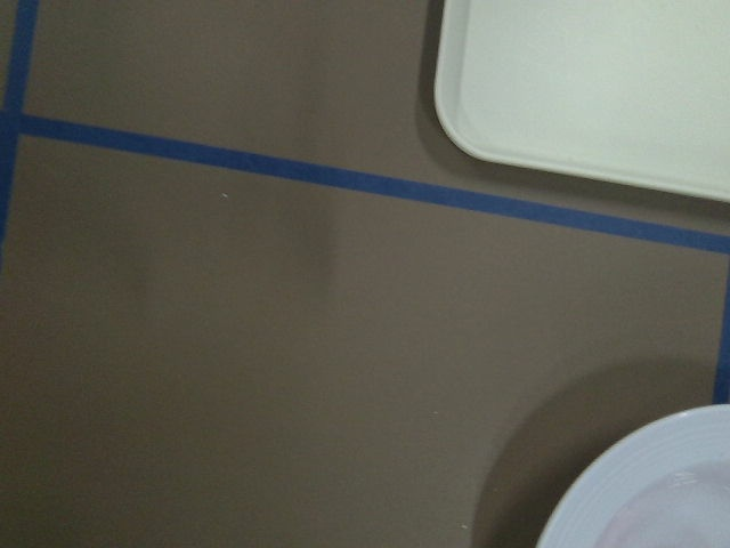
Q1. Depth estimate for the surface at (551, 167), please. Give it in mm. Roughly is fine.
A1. 293

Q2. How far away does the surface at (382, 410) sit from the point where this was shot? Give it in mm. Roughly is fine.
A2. 290

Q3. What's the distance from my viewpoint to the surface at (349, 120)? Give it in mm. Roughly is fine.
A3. 292

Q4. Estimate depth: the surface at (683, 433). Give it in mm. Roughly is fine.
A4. 272

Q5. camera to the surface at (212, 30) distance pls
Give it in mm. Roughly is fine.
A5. 287

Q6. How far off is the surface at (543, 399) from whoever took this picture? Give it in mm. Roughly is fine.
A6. 295

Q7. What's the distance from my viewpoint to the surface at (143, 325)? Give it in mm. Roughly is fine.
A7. 281

